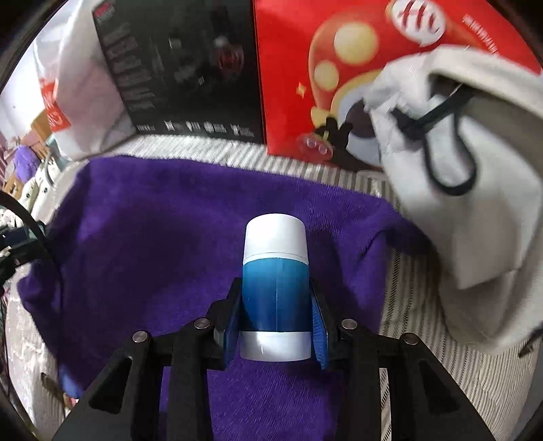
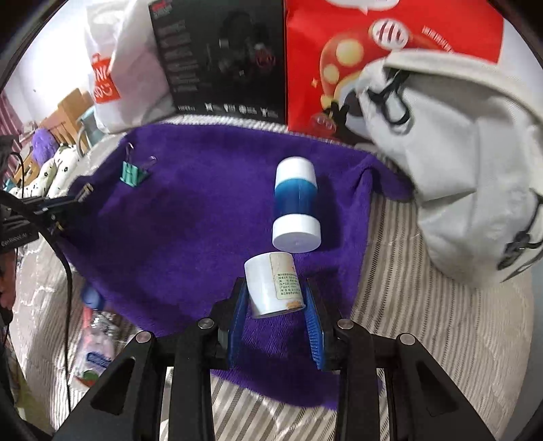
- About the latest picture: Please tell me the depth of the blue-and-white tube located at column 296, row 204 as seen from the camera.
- 150 mm
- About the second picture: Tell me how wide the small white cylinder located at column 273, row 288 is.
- 27 mm
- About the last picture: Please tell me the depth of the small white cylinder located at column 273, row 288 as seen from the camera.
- 102 mm
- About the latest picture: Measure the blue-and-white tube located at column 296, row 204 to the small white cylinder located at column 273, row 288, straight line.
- 70 mm
